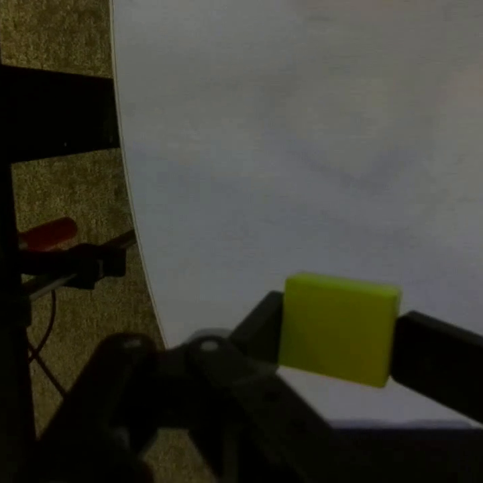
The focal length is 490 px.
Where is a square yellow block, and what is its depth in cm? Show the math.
Position in the image: (339, 316)
Edges: (282, 320), (392, 337)
Size in the image = sqrt((392 - 282)**2 + (337 - 320)**2) = 111 px
True size ~ 3.2 cm
Distance from the camera = focal length * true size / size in the image = 490 * 3.2 / 111 = 14.1 cm
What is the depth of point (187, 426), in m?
0.117
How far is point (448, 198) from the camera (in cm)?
26.4
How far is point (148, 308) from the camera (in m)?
1.182
